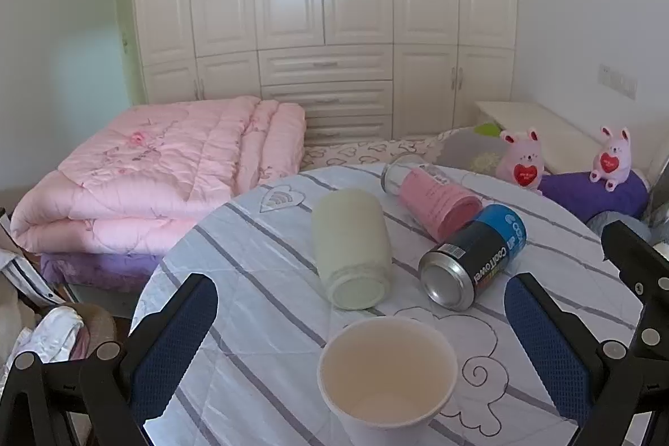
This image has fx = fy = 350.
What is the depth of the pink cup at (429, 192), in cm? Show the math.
True size ≈ 5.7 cm
Endpoints: (411, 212), (445, 176)
Size in pixels = √((445 − 411)² + (212 − 176)²) = 50 px
Depth = focal length × true size / size in pixels = 350 × 5.7 / 50 = 39.9 cm
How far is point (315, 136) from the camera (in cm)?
209.1
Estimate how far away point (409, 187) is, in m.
0.41
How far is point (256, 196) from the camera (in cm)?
48.1
